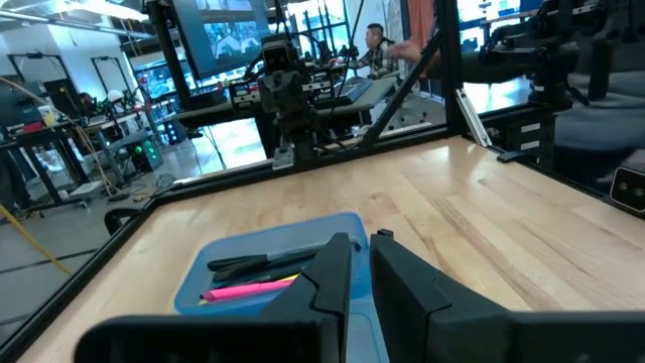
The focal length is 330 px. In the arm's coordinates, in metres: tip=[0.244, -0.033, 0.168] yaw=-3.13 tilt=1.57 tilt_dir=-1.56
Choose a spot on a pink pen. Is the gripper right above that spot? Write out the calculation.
Pink pen: at (229, 292)
Spot straight below the gripper: below the picture
Gap right in the picture ~ -0.157 m
Gap up in the picture ~ 0.208 m
Picture right, in the arm's axes = (cos(yaw), sin(yaw)) = (cos(-3.13), sin(-3.13)) = (-1.000, -0.012)
Picture up, in the arm's axes = (-sin(yaw), cos(yaw)) = (0.012, -1.000)
Move = gap right * picture right + gap up * picture up = -0.157 * (-1.000, -0.012) + 0.208 * (0.012, -1.000) = (0.159, -0.206) m
Goal = tip + move = (0.244, -0.033) + (0.159, -0.206) = (0.403, -0.239) m
Distance to move = sqrt(0.159**2 + (-0.206)**2) = 0.260 m
Lined up (within 0.02 m)? 0.260 >= 0.02, so no
